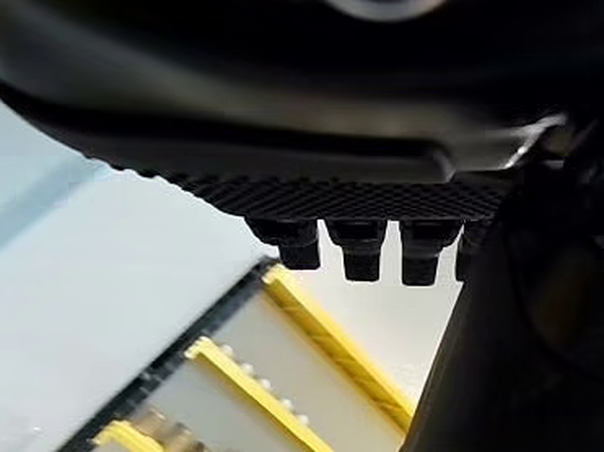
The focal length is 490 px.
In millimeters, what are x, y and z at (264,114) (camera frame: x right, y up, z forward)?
(-4, 12, 59)

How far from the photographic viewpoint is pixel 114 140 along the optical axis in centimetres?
6.6

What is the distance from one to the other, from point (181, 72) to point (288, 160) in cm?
1.5

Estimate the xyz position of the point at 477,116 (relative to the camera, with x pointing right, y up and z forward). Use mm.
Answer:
(19, 12, 53)

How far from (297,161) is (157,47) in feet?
0.059

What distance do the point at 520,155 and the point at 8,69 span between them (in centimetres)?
5.6

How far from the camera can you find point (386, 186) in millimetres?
74

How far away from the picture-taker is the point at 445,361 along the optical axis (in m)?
0.065

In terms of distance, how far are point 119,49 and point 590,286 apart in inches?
2.13

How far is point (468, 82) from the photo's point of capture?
0.164 ft

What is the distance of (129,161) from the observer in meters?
0.070

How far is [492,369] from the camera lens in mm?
56

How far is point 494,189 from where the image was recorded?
71mm

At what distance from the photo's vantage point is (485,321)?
0.190 ft

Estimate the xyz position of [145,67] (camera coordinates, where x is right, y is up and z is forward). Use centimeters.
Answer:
(-1.5, 1.5, 5.7)

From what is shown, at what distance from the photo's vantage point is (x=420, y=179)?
6.1 centimetres
